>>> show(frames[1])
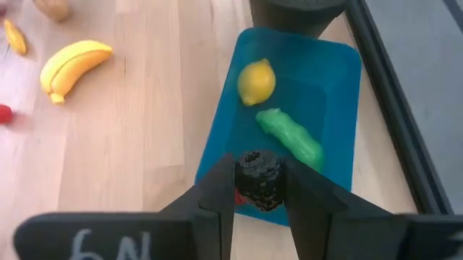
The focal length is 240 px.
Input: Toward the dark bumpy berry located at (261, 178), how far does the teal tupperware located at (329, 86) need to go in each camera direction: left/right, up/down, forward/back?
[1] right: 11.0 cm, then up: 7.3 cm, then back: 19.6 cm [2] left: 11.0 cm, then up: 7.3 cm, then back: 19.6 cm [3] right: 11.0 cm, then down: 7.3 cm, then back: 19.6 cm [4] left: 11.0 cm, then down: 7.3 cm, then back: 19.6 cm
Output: [4]
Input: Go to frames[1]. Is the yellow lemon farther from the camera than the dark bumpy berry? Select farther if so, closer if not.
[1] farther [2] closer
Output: [1]
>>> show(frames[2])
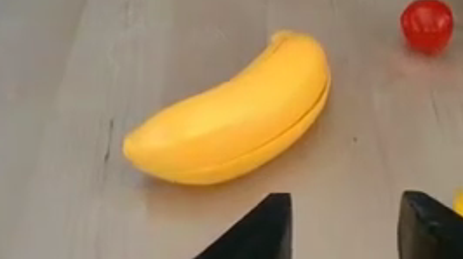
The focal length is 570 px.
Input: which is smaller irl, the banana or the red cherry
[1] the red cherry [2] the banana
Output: [1]
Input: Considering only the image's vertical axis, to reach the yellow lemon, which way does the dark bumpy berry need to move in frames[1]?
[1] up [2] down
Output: [1]
